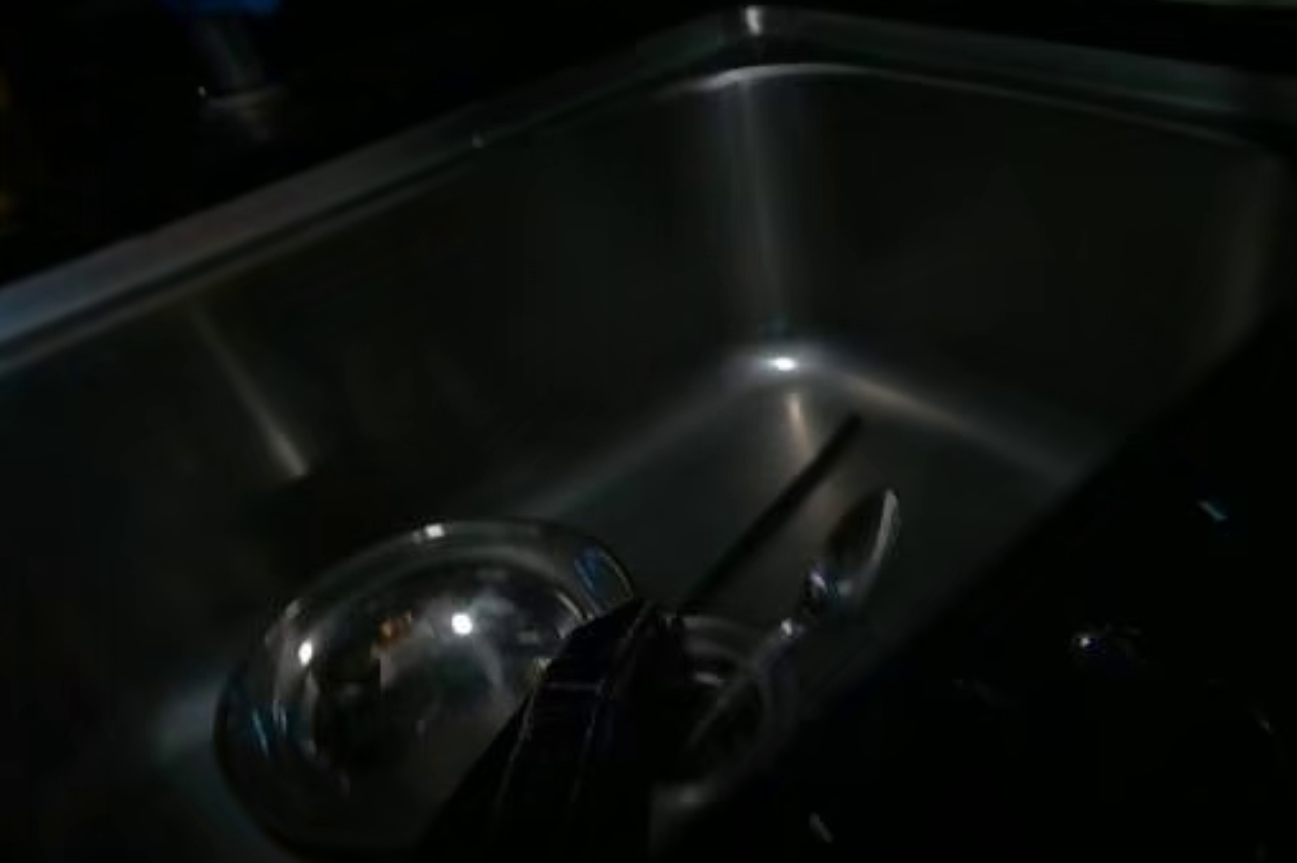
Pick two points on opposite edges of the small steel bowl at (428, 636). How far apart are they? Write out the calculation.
Real span ≈ 16.3 cm
Edge pixels: (261, 824), (528, 525)
Span in the image = √((528 - 261)² + (824 - 525)²) = 401 px
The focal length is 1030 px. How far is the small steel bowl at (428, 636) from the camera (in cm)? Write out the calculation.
Depth = focal length · real span / span in the image = 1030 · 16.3 / 401 = 41.9 cm
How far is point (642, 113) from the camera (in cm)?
52.5
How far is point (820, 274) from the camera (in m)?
0.586
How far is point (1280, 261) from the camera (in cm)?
41.8
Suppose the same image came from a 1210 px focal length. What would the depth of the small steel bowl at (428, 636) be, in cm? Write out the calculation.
Depth = focal length · real span / span in the image = 1210 · 16.3 / 401 = 49.2 cm
